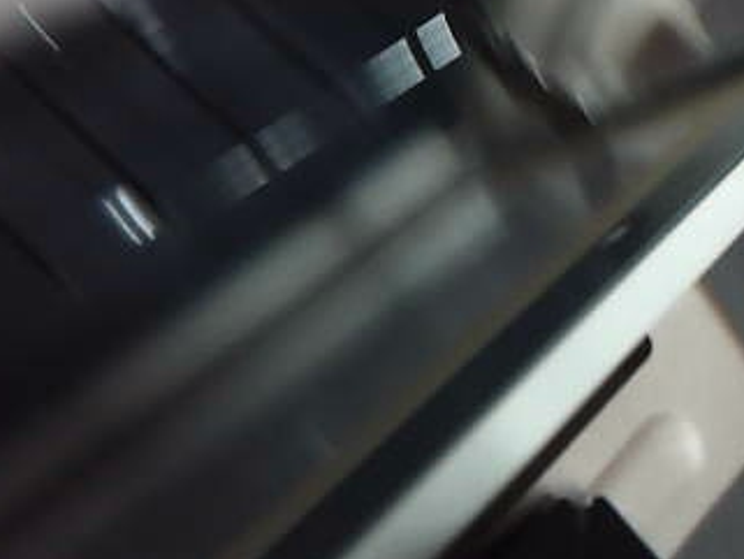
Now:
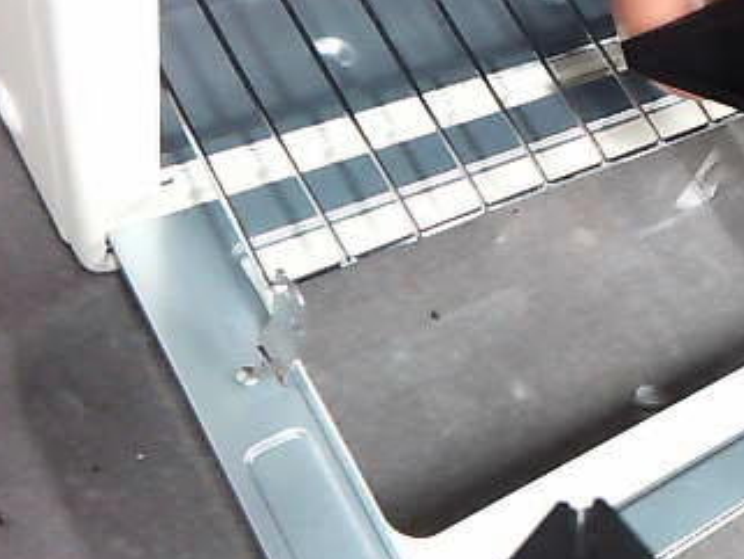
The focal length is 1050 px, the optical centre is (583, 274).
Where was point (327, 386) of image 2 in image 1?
out of view
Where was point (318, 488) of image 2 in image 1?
out of view
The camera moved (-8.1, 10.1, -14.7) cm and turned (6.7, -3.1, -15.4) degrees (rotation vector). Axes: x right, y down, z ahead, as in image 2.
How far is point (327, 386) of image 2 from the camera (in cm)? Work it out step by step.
Same point in image 1: out of view, so can't triangulate
Estimated depth ≈ 35.6 cm
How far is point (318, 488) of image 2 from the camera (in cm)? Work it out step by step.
Same point in image 1: out of view, so can't triangulate
Estimated depth ≈ 31.8 cm
